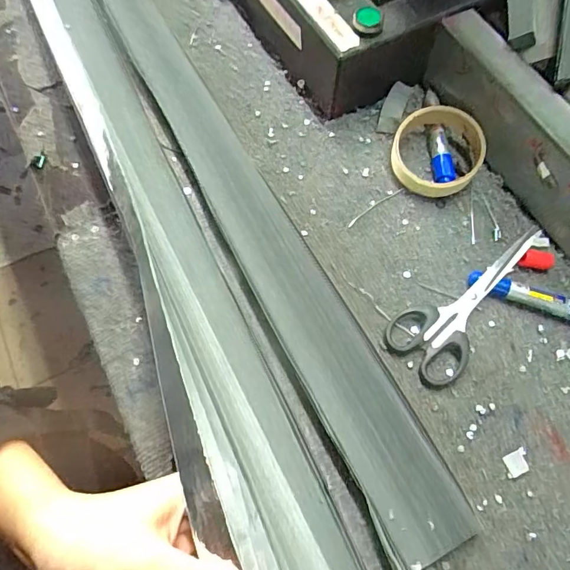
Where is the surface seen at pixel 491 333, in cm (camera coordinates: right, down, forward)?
(18.0, 4.2, 40.8)

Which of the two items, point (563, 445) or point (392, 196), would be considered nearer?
point (563, 445)

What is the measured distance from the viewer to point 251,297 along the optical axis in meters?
0.418

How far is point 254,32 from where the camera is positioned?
54.6 cm

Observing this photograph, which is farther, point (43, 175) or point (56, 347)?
point (56, 347)

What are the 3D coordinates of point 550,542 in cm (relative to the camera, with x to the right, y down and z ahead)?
(19.5, 18.9, 34.3)

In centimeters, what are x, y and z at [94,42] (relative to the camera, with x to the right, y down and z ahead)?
(-21.0, -26.6, 51.4)

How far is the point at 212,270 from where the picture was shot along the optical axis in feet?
1.322

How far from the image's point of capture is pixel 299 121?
50.4cm

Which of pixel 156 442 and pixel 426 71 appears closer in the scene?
pixel 156 442

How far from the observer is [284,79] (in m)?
0.529

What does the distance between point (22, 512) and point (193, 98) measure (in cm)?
40.0

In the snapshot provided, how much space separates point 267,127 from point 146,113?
0.127 m

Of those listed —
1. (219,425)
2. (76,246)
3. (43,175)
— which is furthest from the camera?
(43,175)

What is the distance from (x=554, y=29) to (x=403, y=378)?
0.337 meters

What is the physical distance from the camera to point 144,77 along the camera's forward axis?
48.2cm

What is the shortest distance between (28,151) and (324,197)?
1.004 ft

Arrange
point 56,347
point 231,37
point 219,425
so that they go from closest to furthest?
point 219,425 → point 231,37 → point 56,347

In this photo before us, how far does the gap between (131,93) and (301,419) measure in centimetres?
37.6

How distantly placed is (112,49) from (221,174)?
203 mm

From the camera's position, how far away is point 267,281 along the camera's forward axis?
40.4 cm

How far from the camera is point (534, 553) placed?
0.340 metres

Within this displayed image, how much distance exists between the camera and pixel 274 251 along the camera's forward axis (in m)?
0.415
